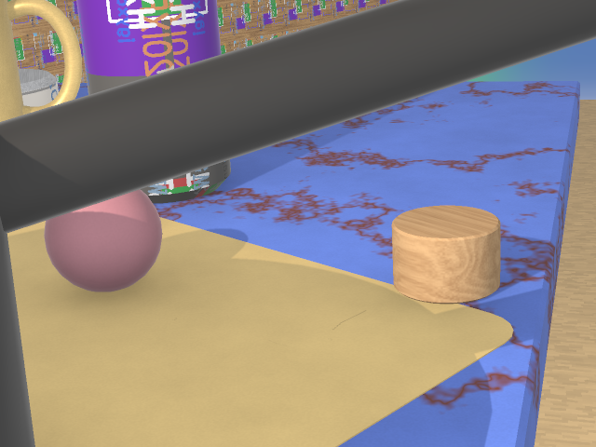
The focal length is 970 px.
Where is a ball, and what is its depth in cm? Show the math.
Pixel: (105, 242)
Edge pixels: (53, 265), (162, 228)
Span in the image = √((162 − 53)² + (265 − 228)²) = 115 px
Real span ≈ 4.1 cm
Distance = focal length × real span / span in the image = 970 × 4.1 / 115 = 34.6 cm
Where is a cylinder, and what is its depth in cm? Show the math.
Pixel: (446, 253)
Edge pixels: (393, 254), (499, 254)
Span in the image = 499 − 393 = 106 px
Real span ≈ 3.7 cm
Distance = focal length × real span / span in the image = 970 × 3.7 / 106 = 33.9 cm
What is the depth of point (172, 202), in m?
0.469
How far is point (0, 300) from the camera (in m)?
0.185
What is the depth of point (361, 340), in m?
0.310
